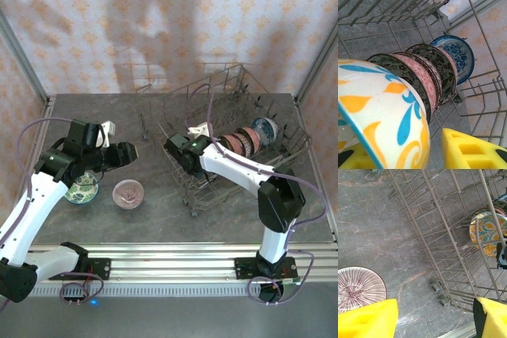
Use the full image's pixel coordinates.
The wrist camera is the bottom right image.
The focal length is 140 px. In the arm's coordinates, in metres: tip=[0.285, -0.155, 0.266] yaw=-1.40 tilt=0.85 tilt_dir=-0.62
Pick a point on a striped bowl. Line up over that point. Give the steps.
Striped bowl: pixel (350, 288)
Spot straight below the gripper: (364, 282)
Offset right in the picture ≈ -0.021 m
Offset up in the picture ≈ -0.012 m
Picture right, in the arm's axes = (cos(yaw), sin(yaw)) = (cos(-1.40), sin(-1.40)) = (0.170, -0.985)
Picture up, in the arm's axes = (-sin(yaw), cos(yaw)) = (0.985, 0.170)
Move = offset right × picture right + offset up × picture up = -0.021 × (0.170, -0.985) + (-0.012) × (0.985, 0.170) = (-0.015, 0.019) m
Target = tip + move = (0.285, -0.155) + (-0.015, 0.019) = (0.270, -0.136) m
Length of the move = √((-0.015)² + 0.019²) = 0.024 m
Lined up before moving (within 0.02 m)? 0.024 ≥ 0.02, so no
